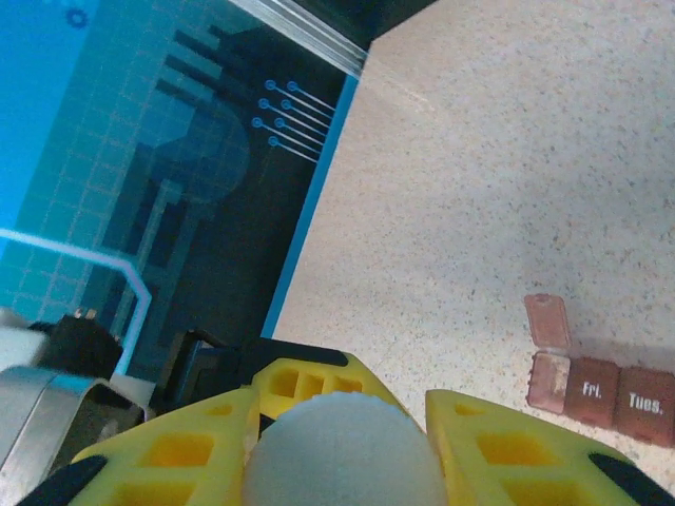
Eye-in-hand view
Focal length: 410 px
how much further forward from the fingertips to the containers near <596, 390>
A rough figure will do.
12 centimetres
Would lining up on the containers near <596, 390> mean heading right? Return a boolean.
true
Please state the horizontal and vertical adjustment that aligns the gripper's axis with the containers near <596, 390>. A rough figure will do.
right: 15 centimetres, down: 11 centimetres
